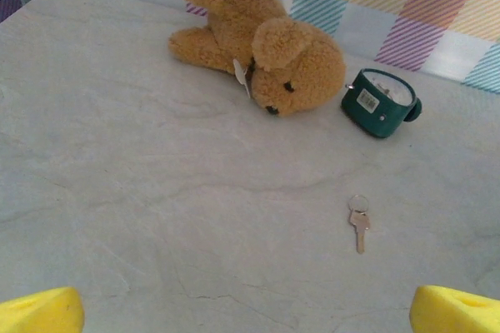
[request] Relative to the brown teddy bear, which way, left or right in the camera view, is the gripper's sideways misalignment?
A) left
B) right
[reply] A)
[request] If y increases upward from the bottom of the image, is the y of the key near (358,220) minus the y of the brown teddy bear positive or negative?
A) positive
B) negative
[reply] B)
